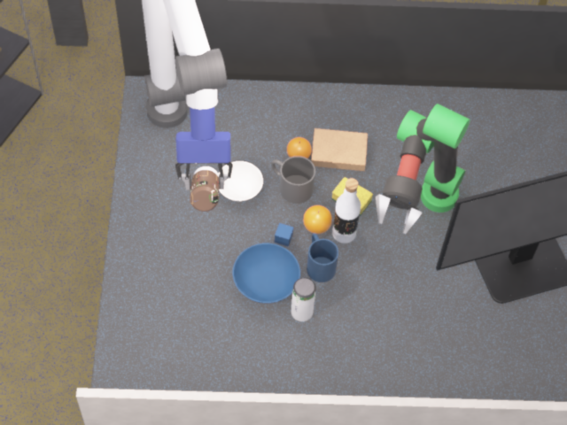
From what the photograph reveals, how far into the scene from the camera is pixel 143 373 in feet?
8.960

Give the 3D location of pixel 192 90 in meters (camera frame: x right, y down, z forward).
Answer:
(-0.187, -0.251, 2.400)

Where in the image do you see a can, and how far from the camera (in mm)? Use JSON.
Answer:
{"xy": [303, 299], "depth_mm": 2710}

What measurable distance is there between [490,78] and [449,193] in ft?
1.635

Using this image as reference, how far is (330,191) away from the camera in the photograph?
9.872ft

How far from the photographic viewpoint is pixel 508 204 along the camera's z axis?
2588mm

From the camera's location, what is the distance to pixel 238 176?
301.7cm

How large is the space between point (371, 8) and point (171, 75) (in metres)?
0.545

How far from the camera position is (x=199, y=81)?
2386 millimetres

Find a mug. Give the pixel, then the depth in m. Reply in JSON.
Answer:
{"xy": [322, 259], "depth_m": 2.899}

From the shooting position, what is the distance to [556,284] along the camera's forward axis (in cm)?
287.8

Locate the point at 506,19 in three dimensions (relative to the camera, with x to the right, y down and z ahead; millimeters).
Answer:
(581, -502, 3034)

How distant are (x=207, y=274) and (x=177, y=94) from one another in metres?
0.486

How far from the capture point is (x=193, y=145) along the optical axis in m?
2.483

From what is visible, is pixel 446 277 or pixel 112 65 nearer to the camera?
pixel 446 277

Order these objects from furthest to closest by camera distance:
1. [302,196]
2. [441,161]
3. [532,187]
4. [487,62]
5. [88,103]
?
1. [88,103]
2. [487,62]
3. [302,196]
4. [441,161]
5. [532,187]

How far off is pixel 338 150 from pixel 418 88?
1.071 ft

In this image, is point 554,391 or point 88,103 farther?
point 88,103

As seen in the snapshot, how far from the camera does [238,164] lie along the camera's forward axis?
9.860 feet
